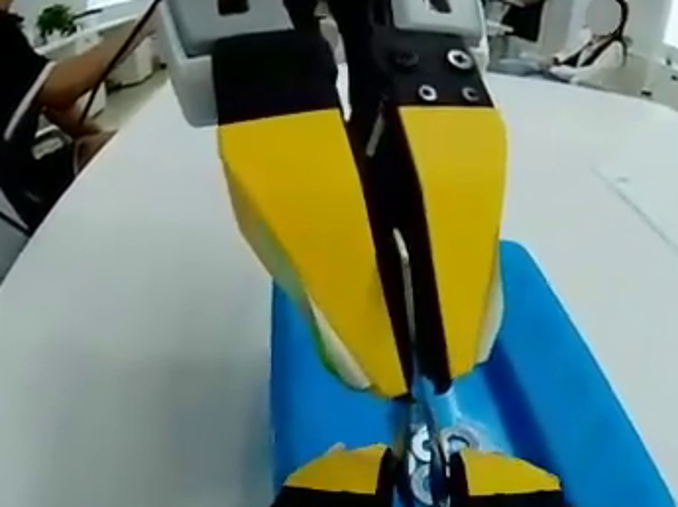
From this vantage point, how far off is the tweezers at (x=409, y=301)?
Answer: Looks like 7.2 centimetres.
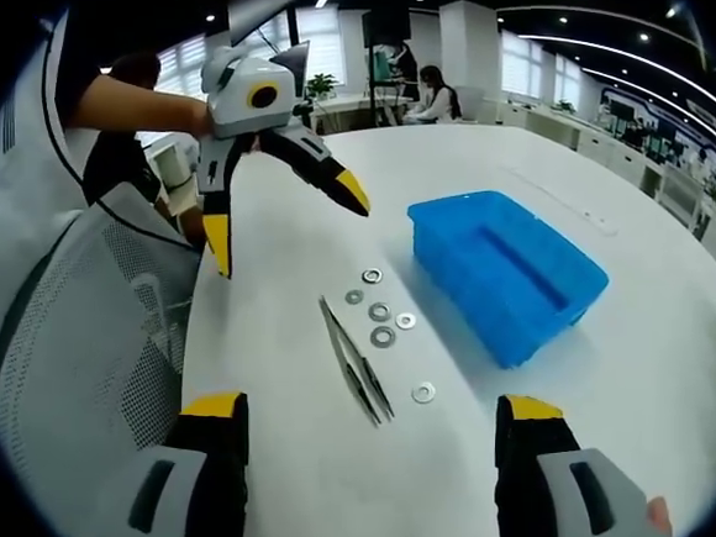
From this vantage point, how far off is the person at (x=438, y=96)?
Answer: Looks like 187.1 centimetres.
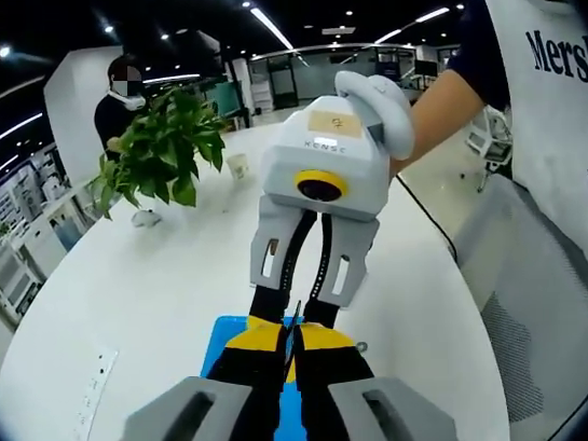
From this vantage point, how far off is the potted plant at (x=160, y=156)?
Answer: Looks like 38.9 centimetres.
